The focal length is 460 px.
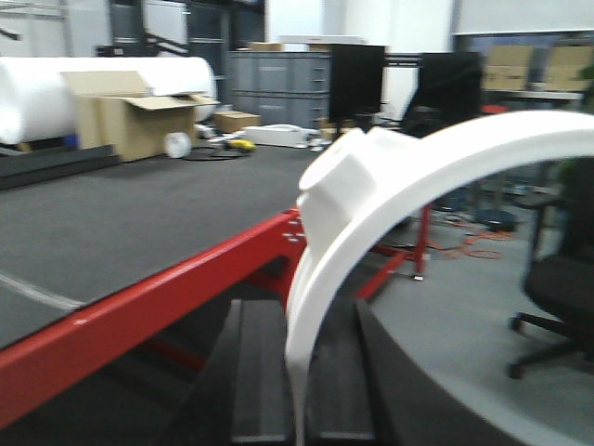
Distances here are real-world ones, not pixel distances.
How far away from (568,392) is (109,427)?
161.3 centimetres

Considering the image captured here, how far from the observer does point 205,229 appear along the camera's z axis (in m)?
1.137

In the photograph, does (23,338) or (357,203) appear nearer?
(357,203)

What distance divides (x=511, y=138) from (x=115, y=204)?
4.468ft

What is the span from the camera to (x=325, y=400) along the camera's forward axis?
80 millimetres

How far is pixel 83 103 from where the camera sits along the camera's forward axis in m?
1.804

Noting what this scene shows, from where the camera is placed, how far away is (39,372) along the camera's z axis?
0.706 meters

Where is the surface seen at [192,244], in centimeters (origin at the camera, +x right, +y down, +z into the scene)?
(-24.2, 8.6, 105.1)

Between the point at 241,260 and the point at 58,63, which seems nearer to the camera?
the point at 241,260

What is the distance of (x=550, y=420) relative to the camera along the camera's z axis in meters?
1.548

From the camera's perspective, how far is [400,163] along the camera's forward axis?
102 millimetres

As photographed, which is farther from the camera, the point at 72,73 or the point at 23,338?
the point at 72,73

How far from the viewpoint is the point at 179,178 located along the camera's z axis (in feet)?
5.251

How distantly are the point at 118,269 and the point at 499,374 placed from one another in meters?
1.495

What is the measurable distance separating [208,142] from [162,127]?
32.1cm

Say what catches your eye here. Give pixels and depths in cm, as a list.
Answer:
- office chair [556,296]: 153.2 cm

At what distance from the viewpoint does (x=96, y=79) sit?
76.42 inches

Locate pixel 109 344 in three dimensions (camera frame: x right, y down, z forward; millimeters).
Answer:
(-330, 240, 807)
